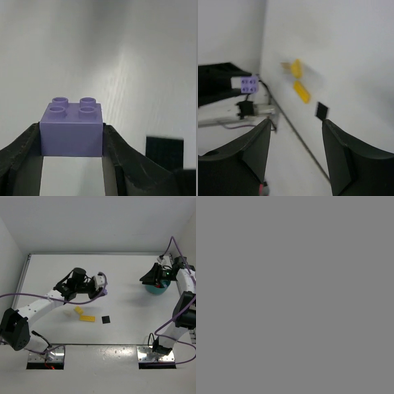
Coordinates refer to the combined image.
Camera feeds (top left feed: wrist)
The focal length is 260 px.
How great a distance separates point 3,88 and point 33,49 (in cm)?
7.2

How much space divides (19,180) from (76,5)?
1.180 feet

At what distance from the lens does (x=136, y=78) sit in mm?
368

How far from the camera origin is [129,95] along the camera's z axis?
14.26 inches

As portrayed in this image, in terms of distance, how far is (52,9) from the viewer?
404 millimetres

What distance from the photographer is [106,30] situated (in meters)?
0.390

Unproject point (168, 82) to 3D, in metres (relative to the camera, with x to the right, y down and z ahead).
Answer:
(0.096, -0.021, 0.364)

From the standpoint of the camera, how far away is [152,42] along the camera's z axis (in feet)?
1.252

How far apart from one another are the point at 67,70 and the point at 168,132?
16.2cm

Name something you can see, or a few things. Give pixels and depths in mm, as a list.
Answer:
- black plate [164,152]: 339 mm
- lavender brick [72,125]: 126 mm

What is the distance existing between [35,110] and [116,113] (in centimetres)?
11.2

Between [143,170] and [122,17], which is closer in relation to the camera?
[143,170]

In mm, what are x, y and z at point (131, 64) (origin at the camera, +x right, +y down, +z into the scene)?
(46, -47, 374)

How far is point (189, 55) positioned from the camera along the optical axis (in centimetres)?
37.4

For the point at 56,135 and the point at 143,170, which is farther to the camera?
the point at 56,135

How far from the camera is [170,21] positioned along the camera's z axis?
0.389 meters

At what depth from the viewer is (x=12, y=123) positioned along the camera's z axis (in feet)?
1.178
